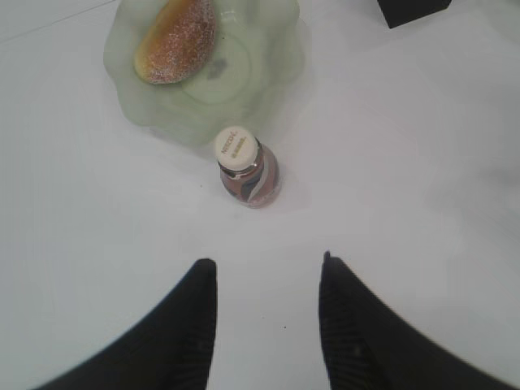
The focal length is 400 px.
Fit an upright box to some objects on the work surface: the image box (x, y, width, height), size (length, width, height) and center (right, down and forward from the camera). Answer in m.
1. small glass jar: [214, 126, 66, 82]; [0.046, 0.044, 0.166]; [-0.005, -0.014, 0.370] m

